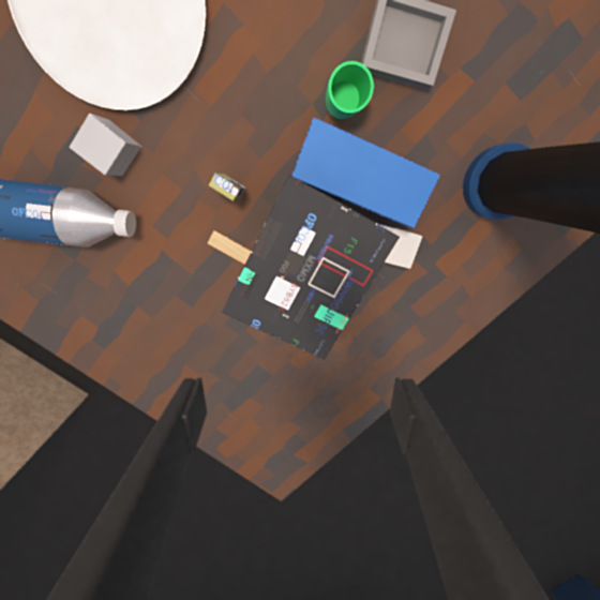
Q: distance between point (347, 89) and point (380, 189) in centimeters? 13.2
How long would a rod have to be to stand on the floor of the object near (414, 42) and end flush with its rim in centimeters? 1.4
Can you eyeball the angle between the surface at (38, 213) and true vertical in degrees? 81
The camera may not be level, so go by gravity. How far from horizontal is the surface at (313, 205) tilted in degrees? 0
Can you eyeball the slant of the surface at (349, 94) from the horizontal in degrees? 0
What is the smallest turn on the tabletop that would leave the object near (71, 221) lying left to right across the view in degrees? 7
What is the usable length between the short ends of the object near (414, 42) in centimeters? 6.6
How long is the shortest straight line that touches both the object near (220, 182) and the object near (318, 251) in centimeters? 4.1
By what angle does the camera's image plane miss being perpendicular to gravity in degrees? 19
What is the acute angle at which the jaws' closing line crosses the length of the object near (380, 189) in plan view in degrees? 22
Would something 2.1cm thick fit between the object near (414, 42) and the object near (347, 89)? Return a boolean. false
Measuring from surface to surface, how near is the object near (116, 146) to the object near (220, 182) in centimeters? 9.9
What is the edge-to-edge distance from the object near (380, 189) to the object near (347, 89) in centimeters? 2.0
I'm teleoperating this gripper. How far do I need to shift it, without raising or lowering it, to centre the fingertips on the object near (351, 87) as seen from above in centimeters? 17.7
